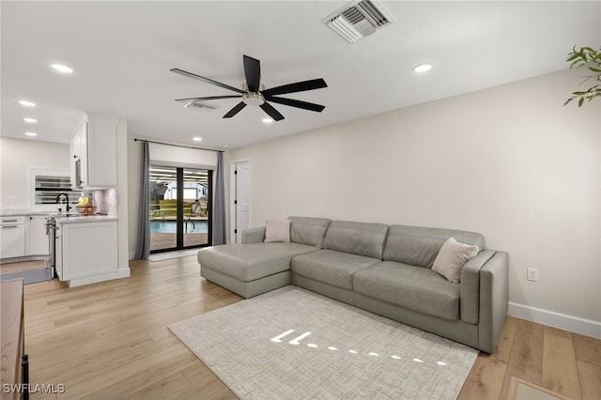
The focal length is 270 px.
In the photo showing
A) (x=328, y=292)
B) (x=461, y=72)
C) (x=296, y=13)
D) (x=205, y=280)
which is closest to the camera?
(x=296, y=13)

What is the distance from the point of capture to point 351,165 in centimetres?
433

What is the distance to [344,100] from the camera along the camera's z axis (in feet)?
11.2

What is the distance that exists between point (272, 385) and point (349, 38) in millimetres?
2611

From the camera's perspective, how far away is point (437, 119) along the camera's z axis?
11.2 ft

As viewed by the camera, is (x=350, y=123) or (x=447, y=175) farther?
(x=350, y=123)

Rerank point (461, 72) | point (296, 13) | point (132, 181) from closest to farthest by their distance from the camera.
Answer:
point (296, 13) → point (461, 72) → point (132, 181)

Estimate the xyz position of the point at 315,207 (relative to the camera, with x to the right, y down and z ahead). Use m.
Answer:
(0.27, 0.13, 4.90)

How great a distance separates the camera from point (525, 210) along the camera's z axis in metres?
2.79

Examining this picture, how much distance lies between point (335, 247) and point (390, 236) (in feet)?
2.79

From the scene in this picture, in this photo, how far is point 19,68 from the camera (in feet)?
8.25

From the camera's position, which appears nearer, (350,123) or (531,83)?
(531,83)

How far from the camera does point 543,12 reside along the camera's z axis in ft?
5.90

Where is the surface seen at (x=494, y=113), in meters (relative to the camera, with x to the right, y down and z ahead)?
(2.17, -0.97, 2.96)

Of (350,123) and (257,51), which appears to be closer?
(257,51)

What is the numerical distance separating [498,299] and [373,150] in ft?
8.02

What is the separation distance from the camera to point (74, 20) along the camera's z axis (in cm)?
186

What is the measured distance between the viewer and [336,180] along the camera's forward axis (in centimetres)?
455

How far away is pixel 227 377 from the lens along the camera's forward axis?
6.35ft

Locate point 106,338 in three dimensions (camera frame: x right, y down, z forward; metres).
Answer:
(-1.79, 1.28, 2.45)

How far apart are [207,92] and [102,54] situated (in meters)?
1.04

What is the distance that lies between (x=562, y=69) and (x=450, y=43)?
1.37 meters

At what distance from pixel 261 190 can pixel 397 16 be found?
4.58 metres
